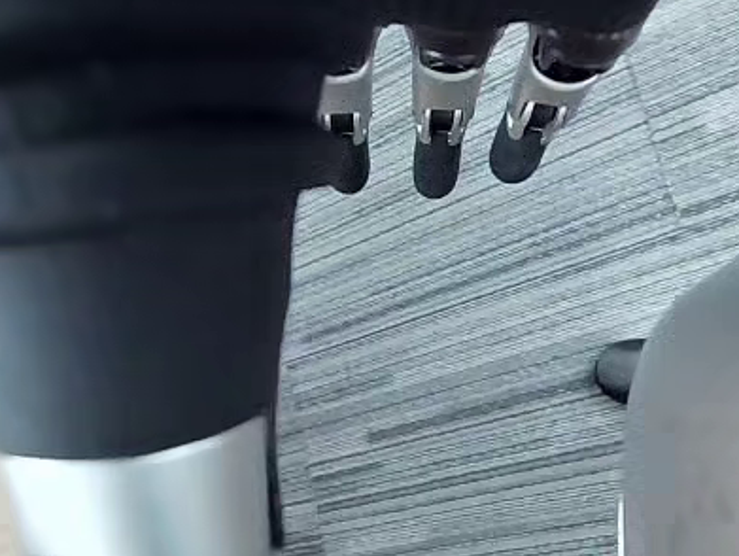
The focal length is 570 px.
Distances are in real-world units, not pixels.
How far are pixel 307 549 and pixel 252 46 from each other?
721mm

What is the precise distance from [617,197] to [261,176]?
0.597 meters

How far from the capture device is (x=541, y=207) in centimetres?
62.4

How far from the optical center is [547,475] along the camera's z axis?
22.41 inches

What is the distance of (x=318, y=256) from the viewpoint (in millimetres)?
746

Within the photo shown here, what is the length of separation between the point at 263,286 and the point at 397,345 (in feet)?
2.019

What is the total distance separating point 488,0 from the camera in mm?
83

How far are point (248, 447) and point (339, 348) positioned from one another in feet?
2.127

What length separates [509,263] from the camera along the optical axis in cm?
62.8

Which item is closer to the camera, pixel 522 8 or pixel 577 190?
pixel 522 8

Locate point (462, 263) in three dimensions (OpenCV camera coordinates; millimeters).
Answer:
(104, -15, 653)

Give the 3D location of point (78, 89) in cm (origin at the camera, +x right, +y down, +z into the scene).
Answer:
(-2.4, -1.5, 4.8)

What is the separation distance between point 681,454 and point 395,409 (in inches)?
22.19

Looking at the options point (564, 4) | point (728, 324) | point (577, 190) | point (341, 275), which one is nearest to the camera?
point (564, 4)

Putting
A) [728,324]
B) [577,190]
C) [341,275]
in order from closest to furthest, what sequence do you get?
1. [728,324]
2. [577,190]
3. [341,275]

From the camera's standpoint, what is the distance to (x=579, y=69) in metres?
0.131

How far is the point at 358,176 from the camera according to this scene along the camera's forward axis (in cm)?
17.4

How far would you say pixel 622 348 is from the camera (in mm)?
546

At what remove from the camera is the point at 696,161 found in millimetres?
564

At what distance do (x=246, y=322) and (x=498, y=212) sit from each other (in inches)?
23.93

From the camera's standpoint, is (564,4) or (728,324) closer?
(564,4)

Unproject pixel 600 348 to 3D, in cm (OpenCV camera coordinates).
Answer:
(23.0, 7.2, 57.1)

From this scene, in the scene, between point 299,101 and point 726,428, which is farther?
point 726,428
